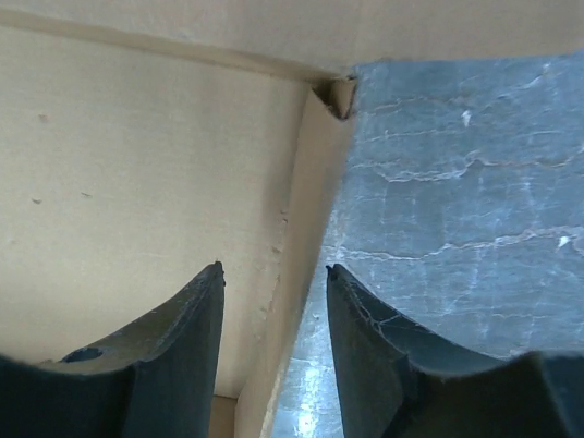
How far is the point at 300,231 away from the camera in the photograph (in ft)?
0.52

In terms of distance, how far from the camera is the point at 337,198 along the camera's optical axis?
0.614 ft

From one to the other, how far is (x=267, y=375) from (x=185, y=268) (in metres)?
0.06

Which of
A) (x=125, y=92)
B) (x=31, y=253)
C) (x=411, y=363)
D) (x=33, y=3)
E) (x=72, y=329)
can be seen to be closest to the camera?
(x=411, y=363)

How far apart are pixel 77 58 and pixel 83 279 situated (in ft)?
0.34

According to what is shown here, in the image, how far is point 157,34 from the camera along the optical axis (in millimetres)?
108

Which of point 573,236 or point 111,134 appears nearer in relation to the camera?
point 111,134

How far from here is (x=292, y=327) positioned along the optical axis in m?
0.15

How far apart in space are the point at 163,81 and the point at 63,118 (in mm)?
45

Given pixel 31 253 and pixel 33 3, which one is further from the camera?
pixel 31 253

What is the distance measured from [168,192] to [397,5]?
119mm

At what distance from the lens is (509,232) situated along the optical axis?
0.20m

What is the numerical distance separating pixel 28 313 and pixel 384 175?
0.19 metres

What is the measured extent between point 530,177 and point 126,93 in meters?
0.17

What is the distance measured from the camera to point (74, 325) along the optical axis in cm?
21.6

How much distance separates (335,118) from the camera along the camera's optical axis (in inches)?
4.82

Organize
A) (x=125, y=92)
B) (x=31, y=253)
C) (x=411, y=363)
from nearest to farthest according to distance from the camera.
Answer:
(x=411, y=363) < (x=125, y=92) < (x=31, y=253)

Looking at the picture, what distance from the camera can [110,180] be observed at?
7.15 inches

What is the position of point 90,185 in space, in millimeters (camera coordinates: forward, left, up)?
(183, 88, 15)

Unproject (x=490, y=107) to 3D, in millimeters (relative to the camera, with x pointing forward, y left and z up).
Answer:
(171, -79, 44)

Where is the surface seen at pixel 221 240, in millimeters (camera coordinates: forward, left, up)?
(195, 32, -10)

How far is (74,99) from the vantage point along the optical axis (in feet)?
0.55
